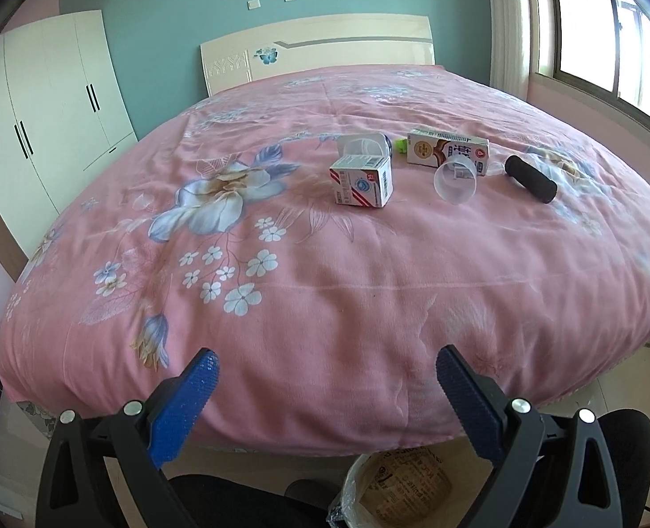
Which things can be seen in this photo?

There is a bed with a floral sheet, two small cartons, clear plastic containers, a black cylinder, a wardrobe, a window, a waste bin and two gripper jaws.

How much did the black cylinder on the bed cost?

I can't tell what the black cylinder cost from the photo.

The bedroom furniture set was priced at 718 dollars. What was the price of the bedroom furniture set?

The bedroom furniture set was priced at 718 dollars.

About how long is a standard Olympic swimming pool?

A standard Olympic swimming pool is 50 metres long.

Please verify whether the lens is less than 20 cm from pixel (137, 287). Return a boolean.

false

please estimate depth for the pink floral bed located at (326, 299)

20.5 cm

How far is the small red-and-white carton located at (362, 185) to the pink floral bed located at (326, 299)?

13.1 cm

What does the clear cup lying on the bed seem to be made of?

Clear plastic

